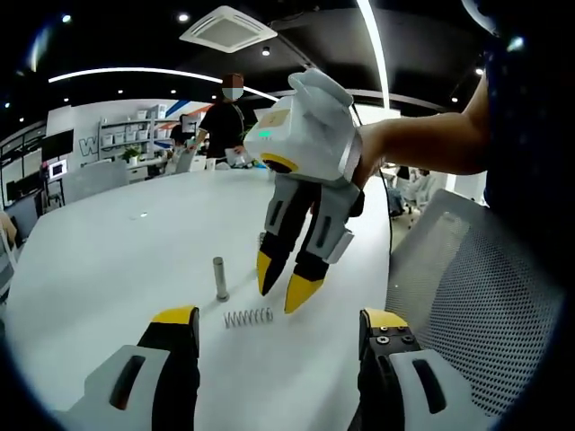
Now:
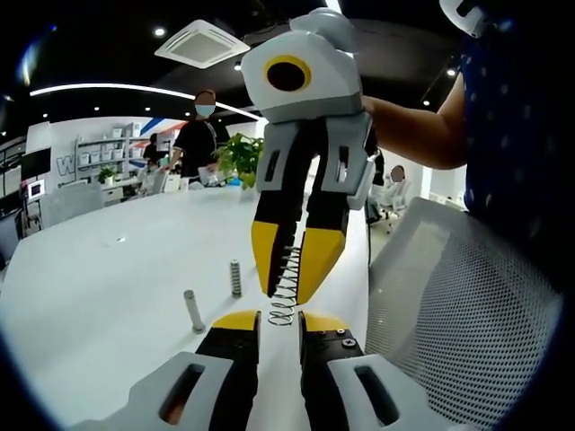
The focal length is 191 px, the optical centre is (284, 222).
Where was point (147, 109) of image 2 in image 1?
[173, 91]
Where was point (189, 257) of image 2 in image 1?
[215, 231]
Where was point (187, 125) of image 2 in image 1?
[213, 107]
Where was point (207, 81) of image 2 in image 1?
[234, 65]
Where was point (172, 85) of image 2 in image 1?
[197, 69]
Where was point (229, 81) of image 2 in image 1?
[257, 66]
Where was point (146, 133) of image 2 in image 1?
[172, 115]
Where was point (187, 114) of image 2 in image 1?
[213, 97]
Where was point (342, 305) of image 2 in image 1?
[362, 287]
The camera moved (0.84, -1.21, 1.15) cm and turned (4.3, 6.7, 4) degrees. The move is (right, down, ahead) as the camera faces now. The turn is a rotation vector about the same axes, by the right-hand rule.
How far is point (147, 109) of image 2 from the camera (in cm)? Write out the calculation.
In image 1: (173, 91)
Lens distortion: too large to triangulate
Depth ≈ 333.2 cm
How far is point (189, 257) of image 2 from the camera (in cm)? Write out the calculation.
In image 1: (215, 231)
Lens distortion: too large to triangulate
Depth ≈ 34.9 cm
